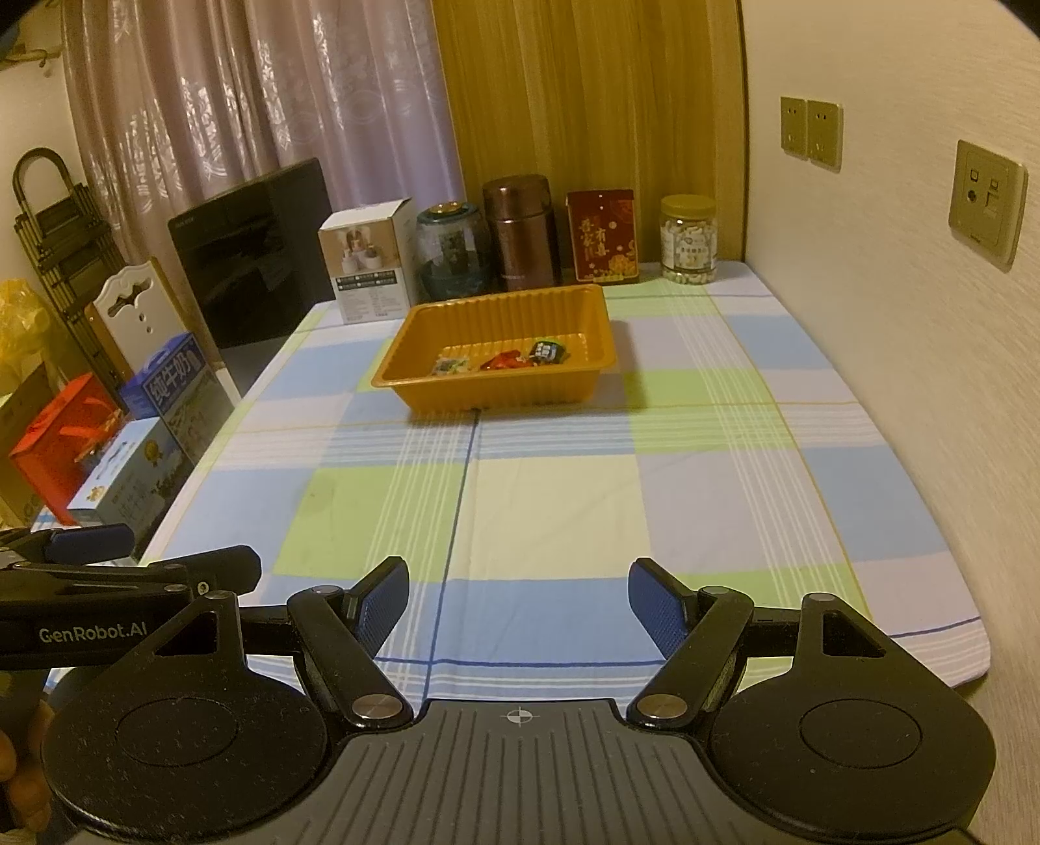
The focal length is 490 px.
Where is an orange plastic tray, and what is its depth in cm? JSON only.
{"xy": [481, 327], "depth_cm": 67.4}
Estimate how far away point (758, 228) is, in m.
0.72
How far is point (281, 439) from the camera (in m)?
0.57
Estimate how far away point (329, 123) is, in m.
1.33
